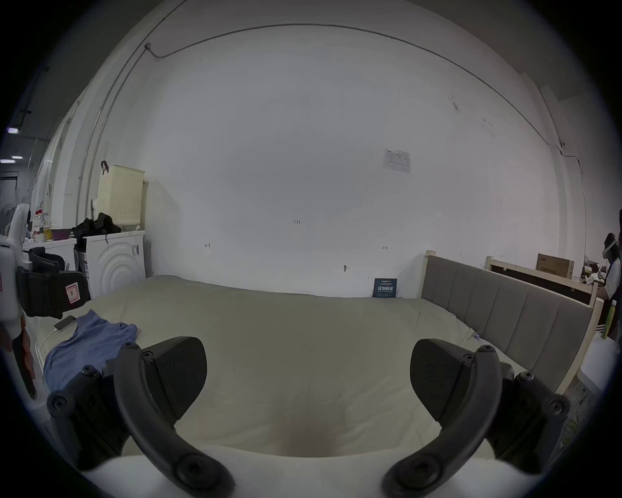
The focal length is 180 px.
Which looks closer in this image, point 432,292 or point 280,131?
point 432,292

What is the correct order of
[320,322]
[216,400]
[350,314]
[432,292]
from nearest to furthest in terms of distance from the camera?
[216,400], [320,322], [350,314], [432,292]

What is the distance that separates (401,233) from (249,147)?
123.0 cm

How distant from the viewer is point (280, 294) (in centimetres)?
115.8

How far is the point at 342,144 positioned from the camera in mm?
1124

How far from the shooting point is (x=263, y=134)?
1.106 meters

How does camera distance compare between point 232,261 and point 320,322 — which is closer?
point 320,322

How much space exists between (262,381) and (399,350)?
490 mm

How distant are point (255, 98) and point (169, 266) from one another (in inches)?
58.61

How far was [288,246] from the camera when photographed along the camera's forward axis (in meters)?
1.198

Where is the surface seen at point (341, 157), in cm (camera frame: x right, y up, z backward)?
(20.6, 61.9, -113.7)

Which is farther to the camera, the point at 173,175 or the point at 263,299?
the point at 173,175

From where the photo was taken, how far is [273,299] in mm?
1046

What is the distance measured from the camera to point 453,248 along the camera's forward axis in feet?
3.984

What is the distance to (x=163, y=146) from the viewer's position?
1.087m

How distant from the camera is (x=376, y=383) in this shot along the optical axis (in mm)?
425

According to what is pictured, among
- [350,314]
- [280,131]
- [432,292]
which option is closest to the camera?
[350,314]

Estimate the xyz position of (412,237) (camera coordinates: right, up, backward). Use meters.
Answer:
(0.735, 0.084, -1.201)

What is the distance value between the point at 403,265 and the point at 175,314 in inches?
55.79

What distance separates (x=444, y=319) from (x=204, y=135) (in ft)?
6.480

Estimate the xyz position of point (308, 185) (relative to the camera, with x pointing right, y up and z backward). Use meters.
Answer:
(-0.019, 0.419, -1.157)

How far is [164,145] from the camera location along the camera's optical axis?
1.087 metres

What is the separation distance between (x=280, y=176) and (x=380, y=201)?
0.693 m
